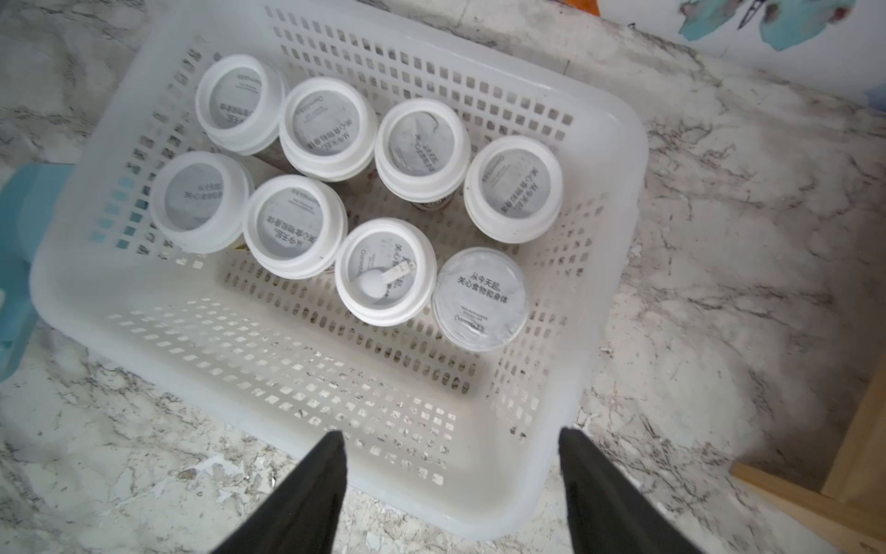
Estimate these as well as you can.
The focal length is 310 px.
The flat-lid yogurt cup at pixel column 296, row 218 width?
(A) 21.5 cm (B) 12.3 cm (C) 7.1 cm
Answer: (C) 7.1 cm
